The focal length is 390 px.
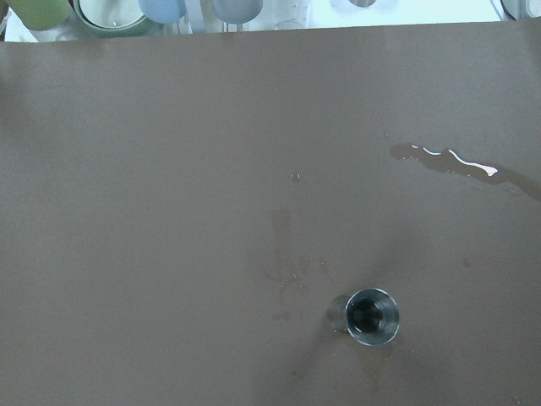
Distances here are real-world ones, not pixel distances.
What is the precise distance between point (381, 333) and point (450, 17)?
0.573 meters

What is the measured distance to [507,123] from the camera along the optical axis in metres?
0.505

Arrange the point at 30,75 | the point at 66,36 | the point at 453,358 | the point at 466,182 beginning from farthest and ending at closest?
the point at 66,36 > the point at 30,75 > the point at 466,182 > the point at 453,358

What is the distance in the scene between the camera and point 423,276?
1.495ft

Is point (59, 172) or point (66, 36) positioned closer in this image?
point (59, 172)

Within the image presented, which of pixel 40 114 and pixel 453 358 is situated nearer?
pixel 453 358

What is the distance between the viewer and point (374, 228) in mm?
470

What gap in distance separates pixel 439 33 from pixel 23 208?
0.583 metres

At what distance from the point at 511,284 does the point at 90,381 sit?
48.4cm

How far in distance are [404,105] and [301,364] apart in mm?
345

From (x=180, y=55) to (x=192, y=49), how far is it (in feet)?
0.058

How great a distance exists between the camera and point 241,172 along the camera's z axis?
0.487 meters

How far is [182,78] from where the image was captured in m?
0.518

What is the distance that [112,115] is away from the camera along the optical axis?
1.655 feet

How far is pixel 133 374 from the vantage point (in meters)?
0.425

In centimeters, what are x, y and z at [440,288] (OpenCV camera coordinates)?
(19.5, 9.5, 45.2)

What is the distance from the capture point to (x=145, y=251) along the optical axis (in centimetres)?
46.1

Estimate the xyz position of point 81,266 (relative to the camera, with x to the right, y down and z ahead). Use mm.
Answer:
(-219, 70, 456)

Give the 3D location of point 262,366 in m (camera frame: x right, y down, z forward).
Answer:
(-0.009, 0.176, 0.428)

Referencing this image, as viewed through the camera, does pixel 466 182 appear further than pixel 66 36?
No

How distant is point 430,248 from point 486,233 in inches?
2.79

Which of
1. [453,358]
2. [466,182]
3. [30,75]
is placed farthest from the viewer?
[30,75]

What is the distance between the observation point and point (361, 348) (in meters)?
0.434
